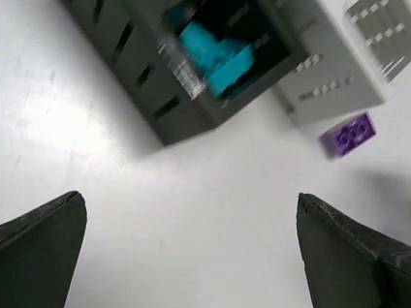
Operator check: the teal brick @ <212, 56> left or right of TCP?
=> With the gripper as reference, the teal brick @ <212, 56> sits to the right.
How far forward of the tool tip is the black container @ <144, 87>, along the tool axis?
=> The remaining forward travel before the fingers are even with the black container @ <144, 87> is 17.2 cm.
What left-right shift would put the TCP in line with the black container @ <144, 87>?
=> The lateral move that lines the hand up with the black container @ <144, 87> is 4.7 cm left.
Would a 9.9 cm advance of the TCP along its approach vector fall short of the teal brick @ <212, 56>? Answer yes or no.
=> yes
